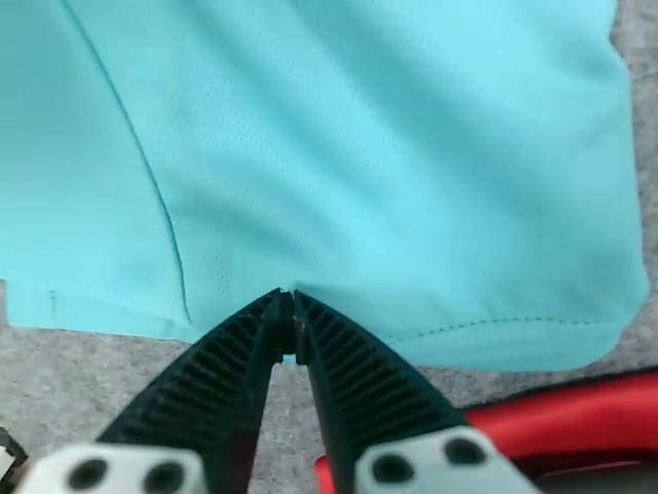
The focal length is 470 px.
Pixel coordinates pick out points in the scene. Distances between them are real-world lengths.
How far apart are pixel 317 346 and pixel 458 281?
5.3 cm

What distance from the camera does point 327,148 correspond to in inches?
4.87

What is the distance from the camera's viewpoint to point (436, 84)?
0.115 meters

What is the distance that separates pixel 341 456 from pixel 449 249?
0.231 feet

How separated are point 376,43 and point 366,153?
0.027m

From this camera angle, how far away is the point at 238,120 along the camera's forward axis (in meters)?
0.122

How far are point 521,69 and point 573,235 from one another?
0.154 feet

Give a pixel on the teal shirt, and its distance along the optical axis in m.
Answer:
(339,154), 0.124 m

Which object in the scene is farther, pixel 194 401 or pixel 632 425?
pixel 632 425

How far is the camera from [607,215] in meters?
0.123

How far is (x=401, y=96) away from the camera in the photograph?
0.387 feet

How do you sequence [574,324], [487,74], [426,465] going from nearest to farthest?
[426,465], [487,74], [574,324]

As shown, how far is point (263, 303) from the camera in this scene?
12.4 cm

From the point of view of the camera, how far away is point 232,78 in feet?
0.387

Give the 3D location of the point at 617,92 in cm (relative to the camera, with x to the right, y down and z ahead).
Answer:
(7.0, -3.6, 11.1)

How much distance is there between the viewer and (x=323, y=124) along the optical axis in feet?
0.398

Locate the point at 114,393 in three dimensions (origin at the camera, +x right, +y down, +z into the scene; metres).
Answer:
(-0.085, 0.062, 0.191)

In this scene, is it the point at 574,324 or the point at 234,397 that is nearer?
the point at 234,397
